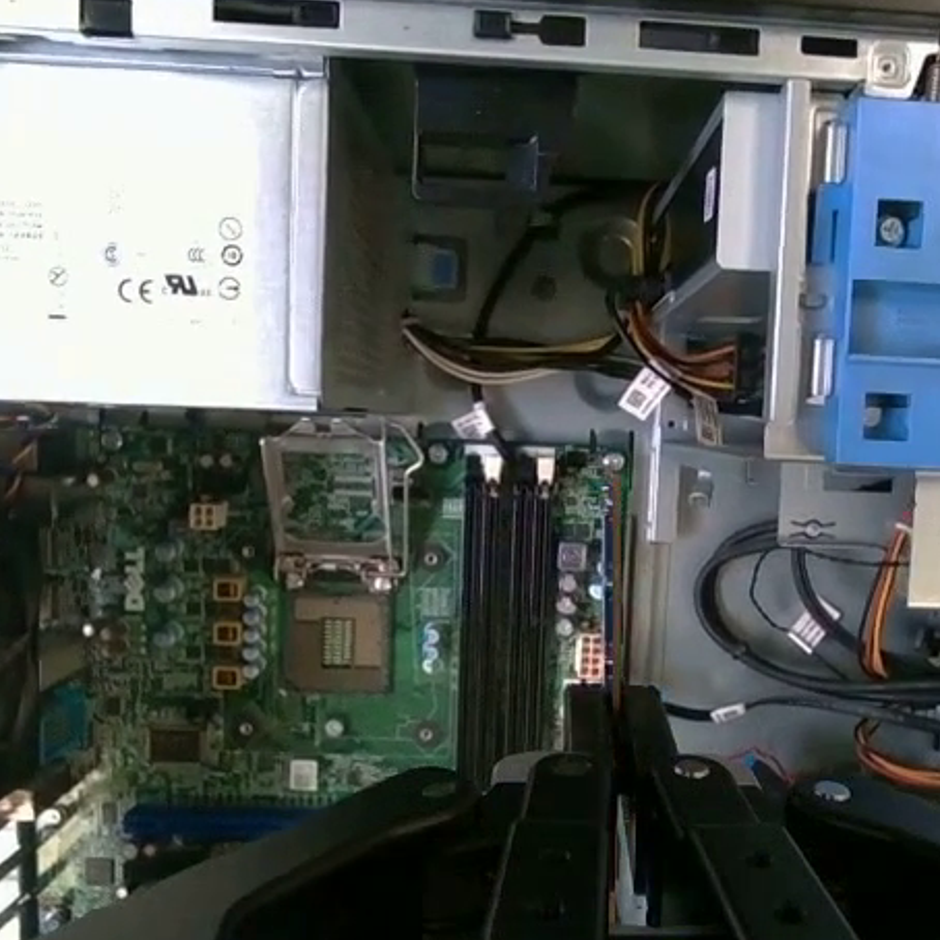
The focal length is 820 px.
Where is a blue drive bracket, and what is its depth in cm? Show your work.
Pixel: (912, 276)
Edge pixels: (896, 466), (925, 103)
Size in the image = √((925 − 896)² + (466 − 103)²) = 364 px
Physical size ≈ 8.1 cm
Depth = focal length × physical size / size in the image = 820 × 8.1 / 364 = 18.2 cm
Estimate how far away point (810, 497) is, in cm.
29.9
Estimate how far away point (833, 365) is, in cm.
18.8
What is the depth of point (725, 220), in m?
0.19
